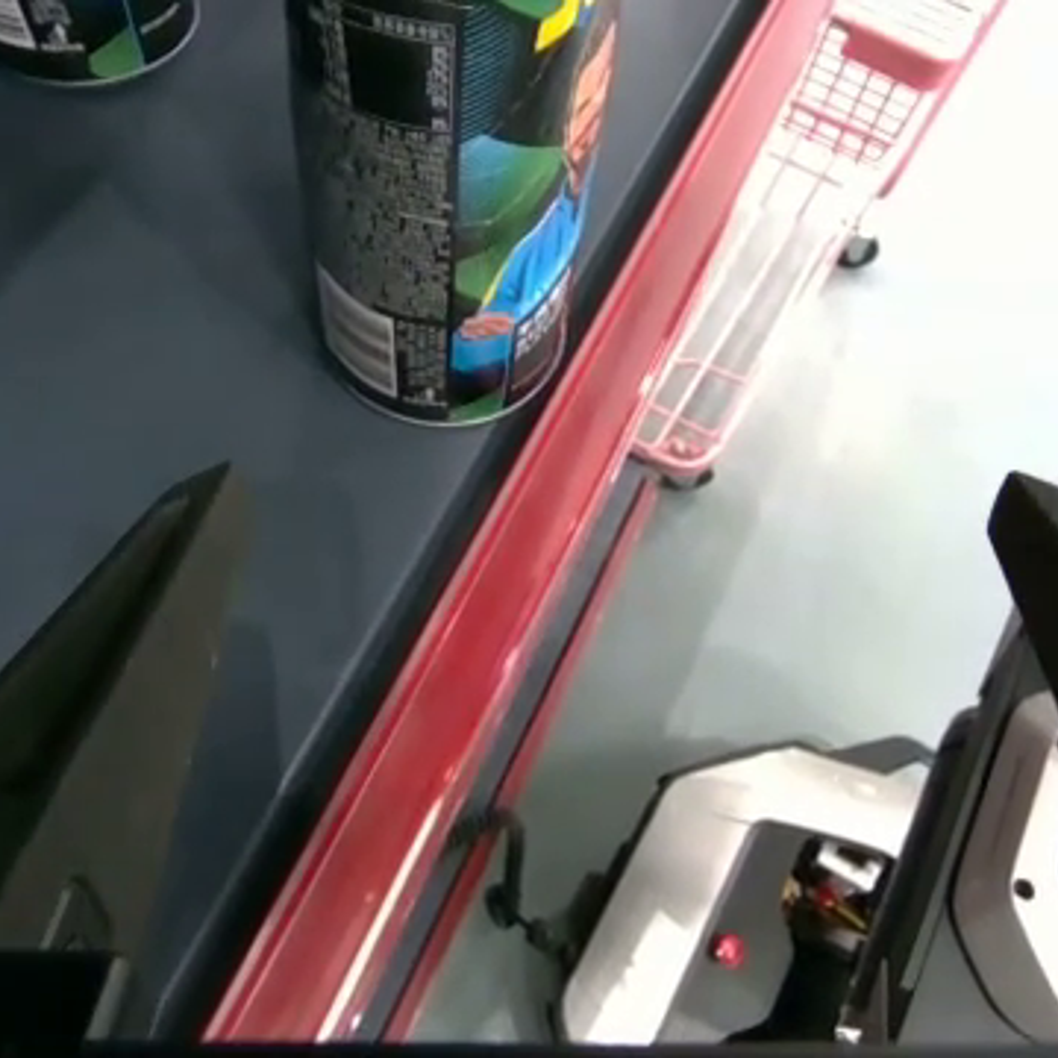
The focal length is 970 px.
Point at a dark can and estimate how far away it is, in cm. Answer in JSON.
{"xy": [454, 89], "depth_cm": 16.7}
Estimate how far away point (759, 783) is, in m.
0.920
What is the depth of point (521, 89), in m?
0.171
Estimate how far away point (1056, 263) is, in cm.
155.1
